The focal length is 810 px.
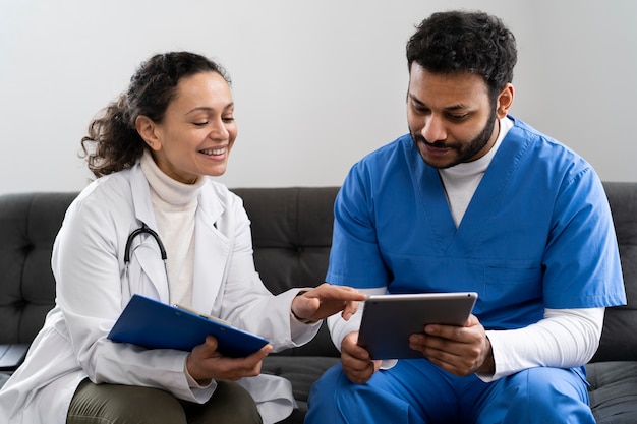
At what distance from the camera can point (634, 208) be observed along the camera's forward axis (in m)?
2.24

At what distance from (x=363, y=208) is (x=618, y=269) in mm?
582

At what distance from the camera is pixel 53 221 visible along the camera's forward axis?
7.89 ft

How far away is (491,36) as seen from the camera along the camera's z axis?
5.76 ft

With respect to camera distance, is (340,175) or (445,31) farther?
(340,175)

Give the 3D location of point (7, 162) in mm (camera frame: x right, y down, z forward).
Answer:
(-1068, -171, 2785)

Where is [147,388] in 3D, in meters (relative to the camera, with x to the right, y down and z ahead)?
(-0.34, 0.36, 1.63)

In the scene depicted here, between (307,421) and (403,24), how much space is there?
145 centimetres

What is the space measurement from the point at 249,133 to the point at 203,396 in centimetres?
124

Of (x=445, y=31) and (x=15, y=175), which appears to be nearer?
(x=445, y=31)

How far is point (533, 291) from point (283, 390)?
0.61 metres

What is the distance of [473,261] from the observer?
1801 mm

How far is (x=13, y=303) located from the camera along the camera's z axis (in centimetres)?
239

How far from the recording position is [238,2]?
269 cm

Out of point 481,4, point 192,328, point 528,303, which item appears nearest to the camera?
point 192,328

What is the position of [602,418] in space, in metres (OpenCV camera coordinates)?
(0.64, 0.46, 1.81)

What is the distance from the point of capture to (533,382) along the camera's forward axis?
5.16 feet

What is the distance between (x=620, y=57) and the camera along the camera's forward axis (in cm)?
256

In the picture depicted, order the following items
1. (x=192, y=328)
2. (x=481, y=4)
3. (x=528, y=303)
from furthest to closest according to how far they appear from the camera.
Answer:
(x=481, y=4)
(x=528, y=303)
(x=192, y=328)

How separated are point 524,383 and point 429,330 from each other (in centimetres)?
22

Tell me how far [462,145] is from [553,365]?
497mm

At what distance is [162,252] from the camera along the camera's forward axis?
6.02 ft
